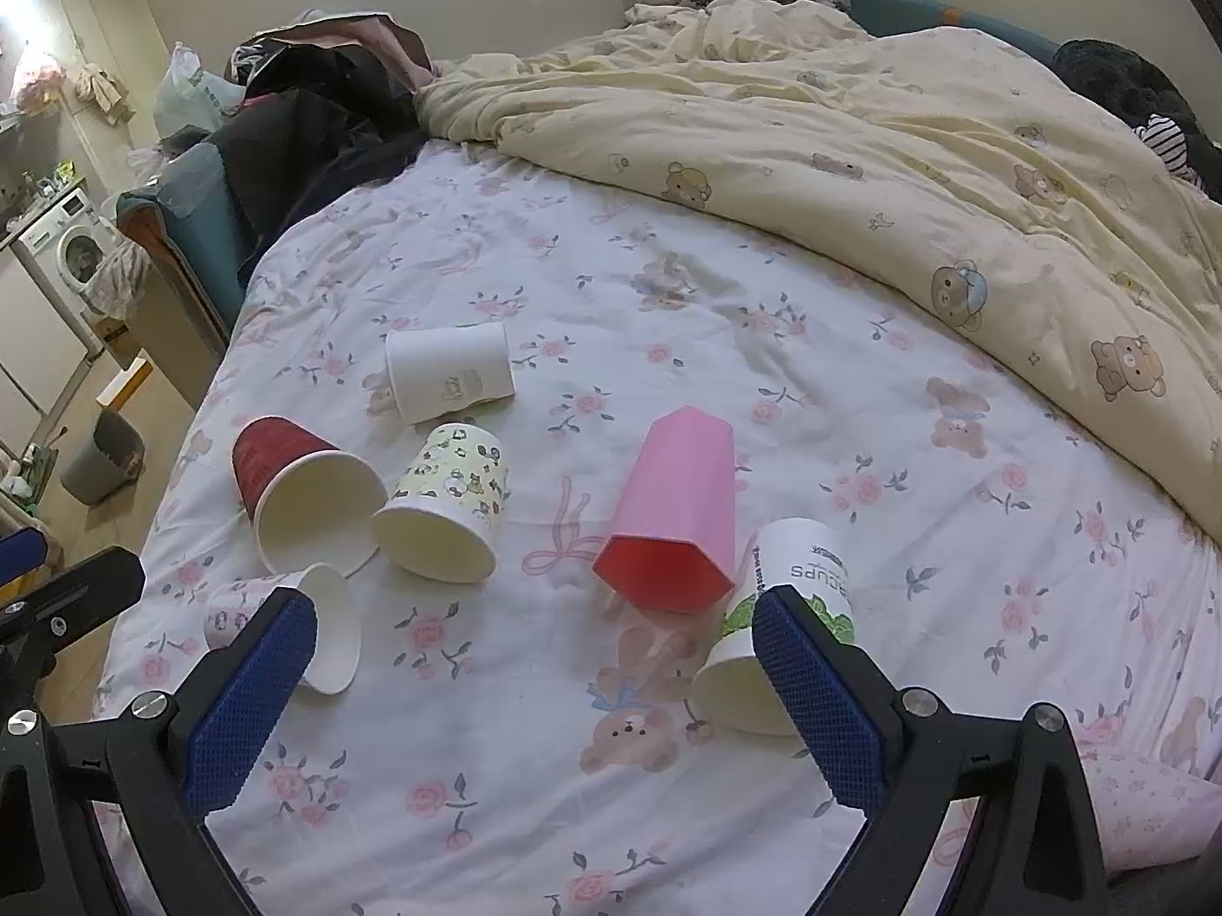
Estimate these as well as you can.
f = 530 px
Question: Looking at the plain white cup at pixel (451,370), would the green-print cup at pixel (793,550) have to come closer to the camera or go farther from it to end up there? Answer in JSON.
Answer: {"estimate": "farther"}

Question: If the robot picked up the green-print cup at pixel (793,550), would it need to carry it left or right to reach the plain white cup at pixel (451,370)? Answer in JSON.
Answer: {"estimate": "left"}

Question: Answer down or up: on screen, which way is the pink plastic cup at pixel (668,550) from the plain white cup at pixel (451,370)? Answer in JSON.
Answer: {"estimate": "down"}

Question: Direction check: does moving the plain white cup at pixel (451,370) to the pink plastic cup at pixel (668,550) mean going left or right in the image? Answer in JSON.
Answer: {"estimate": "right"}

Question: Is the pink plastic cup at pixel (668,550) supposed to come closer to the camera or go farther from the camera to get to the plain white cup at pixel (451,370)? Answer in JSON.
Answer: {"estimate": "farther"}

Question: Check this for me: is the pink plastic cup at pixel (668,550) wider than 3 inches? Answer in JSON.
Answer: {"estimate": false}

